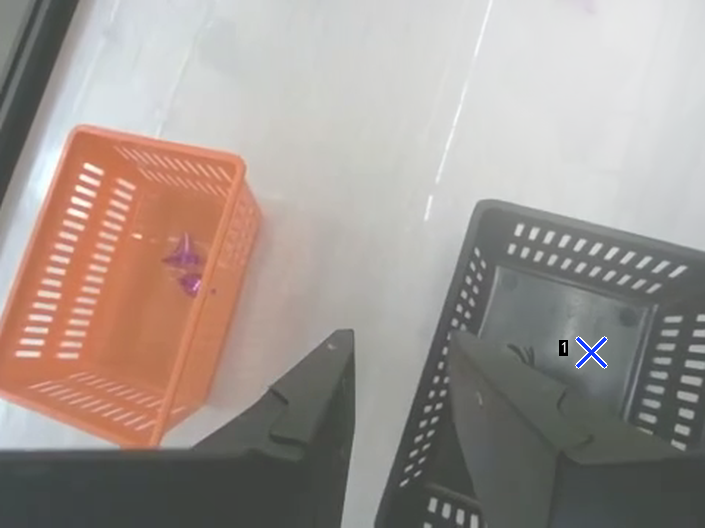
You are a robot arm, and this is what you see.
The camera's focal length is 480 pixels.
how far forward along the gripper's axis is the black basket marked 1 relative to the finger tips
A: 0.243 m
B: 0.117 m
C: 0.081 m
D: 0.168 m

B

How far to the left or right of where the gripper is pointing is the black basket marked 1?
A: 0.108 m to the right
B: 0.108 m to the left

A

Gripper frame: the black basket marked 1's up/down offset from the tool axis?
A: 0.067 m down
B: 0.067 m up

A

